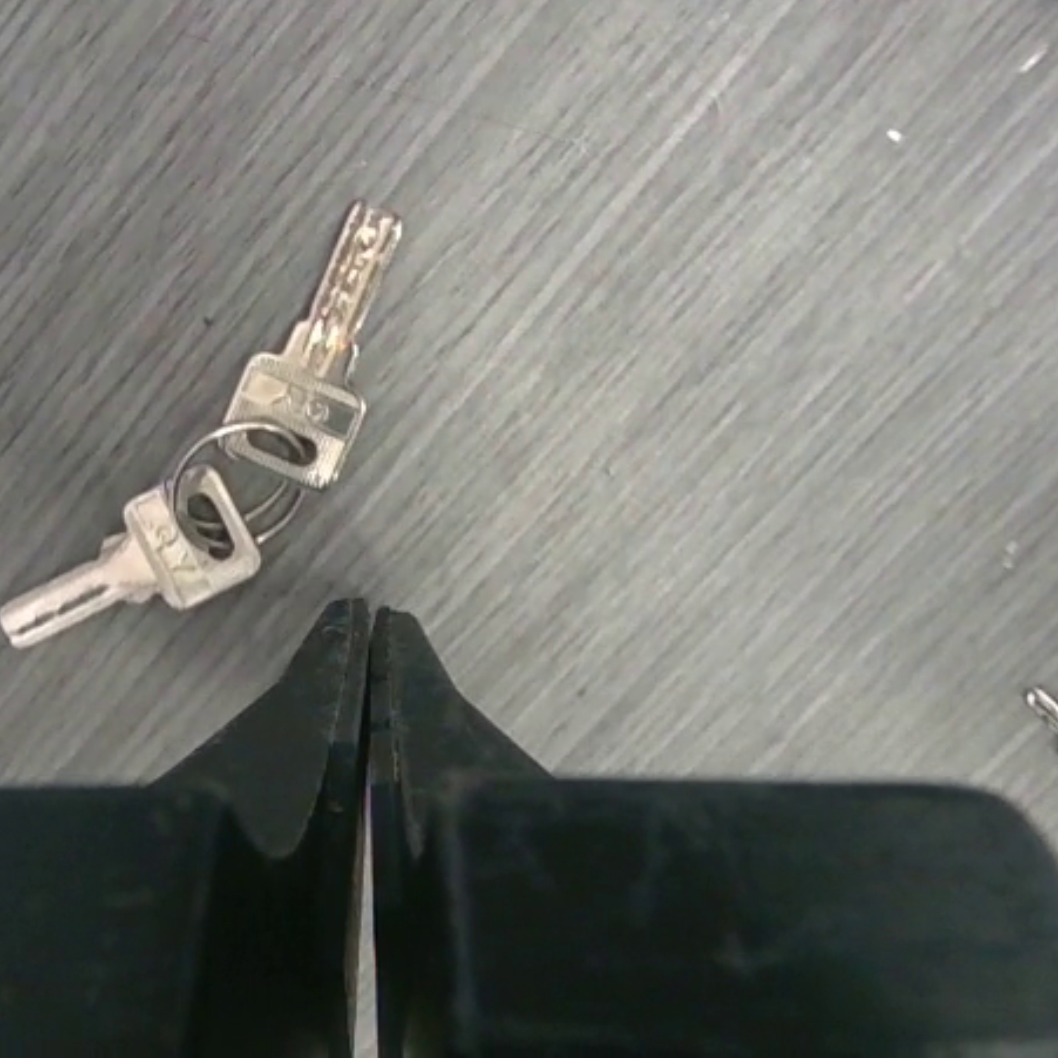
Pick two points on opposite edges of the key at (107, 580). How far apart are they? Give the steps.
Real size: about 4.1 cm
Endpoints: (4, 632), (239, 514)
Apparent size = sqrt((239 - 4)^2 + (632 - 514)^2) = 263 px
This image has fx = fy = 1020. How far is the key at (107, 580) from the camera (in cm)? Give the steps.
Distance = focal length * real size / apparent size = 1020 * 4.1 / 263 = 15.9 cm
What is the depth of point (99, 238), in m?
0.14
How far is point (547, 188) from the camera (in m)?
0.14
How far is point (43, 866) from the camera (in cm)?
3.3
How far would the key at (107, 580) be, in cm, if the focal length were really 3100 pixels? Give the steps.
Distance = focal length * real size / apparent size = 3100 * 4.1 / 263 = 48.3 cm
